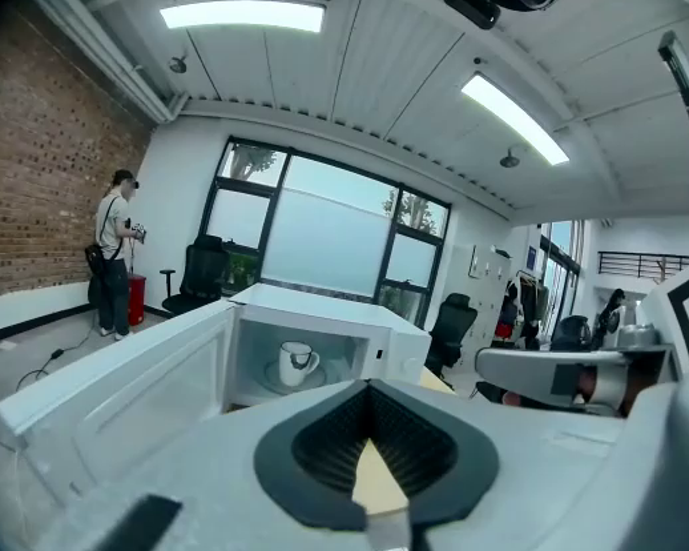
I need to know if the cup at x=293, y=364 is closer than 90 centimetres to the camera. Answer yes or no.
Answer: Yes
